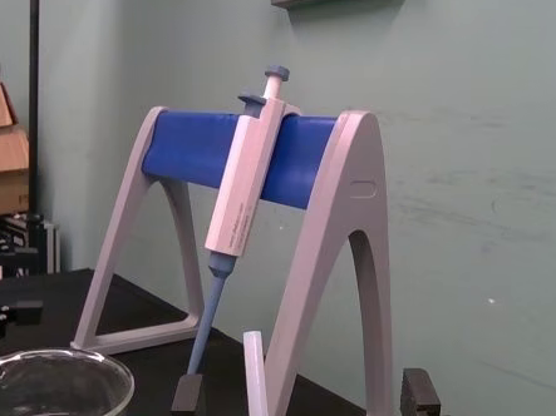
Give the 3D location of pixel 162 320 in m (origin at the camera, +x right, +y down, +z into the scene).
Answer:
(-0.153, 0.149, 0.652)

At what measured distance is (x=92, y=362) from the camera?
0.28 m

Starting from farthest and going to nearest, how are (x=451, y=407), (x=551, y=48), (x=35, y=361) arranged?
1. (x=451, y=407)
2. (x=551, y=48)
3. (x=35, y=361)

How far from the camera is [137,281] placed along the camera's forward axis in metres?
1.32

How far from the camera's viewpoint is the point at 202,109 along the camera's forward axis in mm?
1086

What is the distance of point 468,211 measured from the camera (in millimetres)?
673

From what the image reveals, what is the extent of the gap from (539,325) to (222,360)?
1.294ft

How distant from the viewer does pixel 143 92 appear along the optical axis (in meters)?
1.26

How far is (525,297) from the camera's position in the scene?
0.62 metres

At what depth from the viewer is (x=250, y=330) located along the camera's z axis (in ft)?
3.27

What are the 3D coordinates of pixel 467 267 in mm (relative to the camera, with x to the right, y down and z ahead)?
(260, 82, 677)

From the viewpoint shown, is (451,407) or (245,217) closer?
(245,217)

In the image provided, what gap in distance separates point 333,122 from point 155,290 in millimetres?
1017

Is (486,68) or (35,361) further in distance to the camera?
(486,68)

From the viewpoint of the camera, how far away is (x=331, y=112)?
830mm

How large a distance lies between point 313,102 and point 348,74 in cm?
8.4

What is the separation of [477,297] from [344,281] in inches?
8.73
